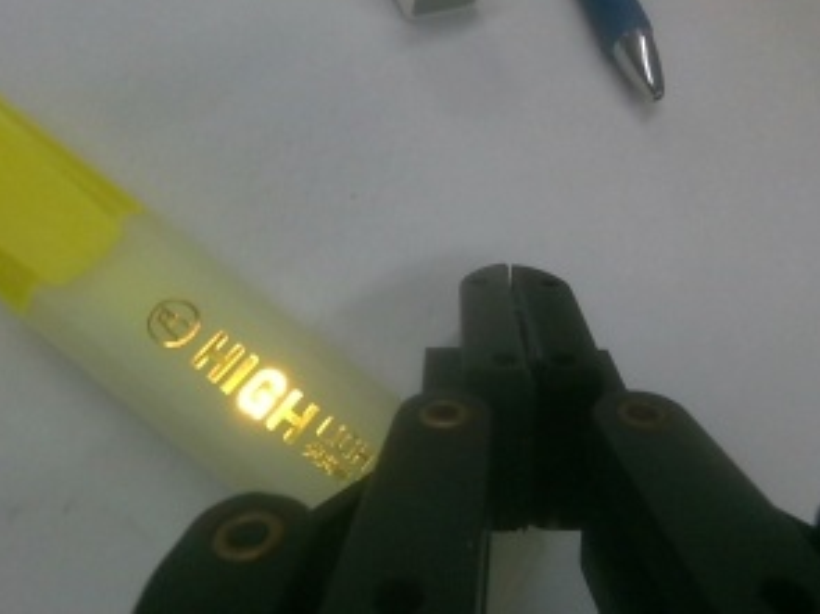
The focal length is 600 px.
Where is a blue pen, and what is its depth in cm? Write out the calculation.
Pixel: (615, 12)
Edge pixels: (595, 30), (640, 8)
Size in the image = sqrt((640 - 595)^2 + (30 - 8)^2) = 50 px
Physical size: about 1.1 cm
Distance = focal length * physical size / size in the image = 600 * 1.1 / 50 = 13.2 cm
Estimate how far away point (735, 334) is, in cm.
12.4
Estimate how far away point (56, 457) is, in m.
0.09
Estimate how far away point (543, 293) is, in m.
0.09
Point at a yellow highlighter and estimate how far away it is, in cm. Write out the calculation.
Pixel: (198, 354)
Edge pixels: (70, 356), (165, 229)
Size in the image = sqrt((165 - 70)^2 + (356 - 229)^2) = 159 px
Physical size: about 2.3 cm
Distance = focal length * physical size / size in the image = 600 * 2.3 / 159 = 8.7 cm
